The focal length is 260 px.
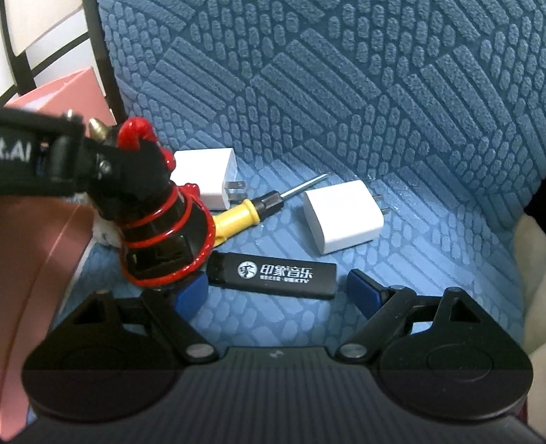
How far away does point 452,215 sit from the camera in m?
0.167

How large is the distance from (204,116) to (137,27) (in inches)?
3.47

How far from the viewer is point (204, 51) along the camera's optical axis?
13.9cm

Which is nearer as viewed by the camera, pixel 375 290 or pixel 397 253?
pixel 375 290

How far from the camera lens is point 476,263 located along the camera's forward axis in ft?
0.471

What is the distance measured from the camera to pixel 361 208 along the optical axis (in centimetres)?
15.4

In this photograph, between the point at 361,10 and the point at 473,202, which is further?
the point at 473,202

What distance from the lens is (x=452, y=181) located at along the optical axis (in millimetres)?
159

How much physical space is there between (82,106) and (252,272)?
0.591 feet

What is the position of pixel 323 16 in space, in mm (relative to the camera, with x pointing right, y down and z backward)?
(29, -120, -117)

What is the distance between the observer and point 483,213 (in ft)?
0.530

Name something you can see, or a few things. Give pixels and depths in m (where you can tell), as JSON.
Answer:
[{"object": "cream cushion", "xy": [534, 263]}, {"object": "yellow-handled screwdriver", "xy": [245, 215], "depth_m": 0.169}]

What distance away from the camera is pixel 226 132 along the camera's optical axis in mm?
186

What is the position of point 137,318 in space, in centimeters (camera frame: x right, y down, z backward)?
(-4.8, 3.4, -8.0)

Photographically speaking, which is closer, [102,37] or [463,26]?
[463,26]

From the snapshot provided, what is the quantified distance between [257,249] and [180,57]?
0.140 m

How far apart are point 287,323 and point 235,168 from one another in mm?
119

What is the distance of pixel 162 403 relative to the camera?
39 mm
